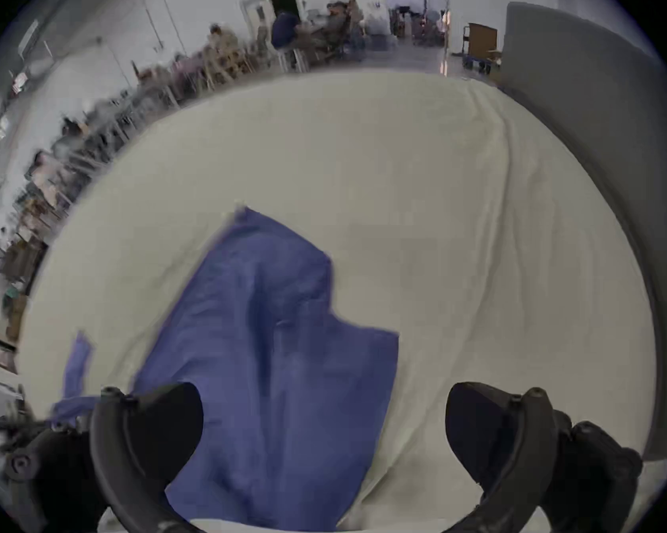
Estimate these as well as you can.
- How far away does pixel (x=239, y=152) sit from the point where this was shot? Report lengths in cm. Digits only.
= 38.8
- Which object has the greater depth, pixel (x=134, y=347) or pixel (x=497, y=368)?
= pixel (x=134, y=347)
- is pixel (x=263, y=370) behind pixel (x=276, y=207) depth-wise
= Nope
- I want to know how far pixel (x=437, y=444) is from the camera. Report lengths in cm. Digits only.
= 13.7
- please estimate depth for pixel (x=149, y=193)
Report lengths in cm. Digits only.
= 37.4
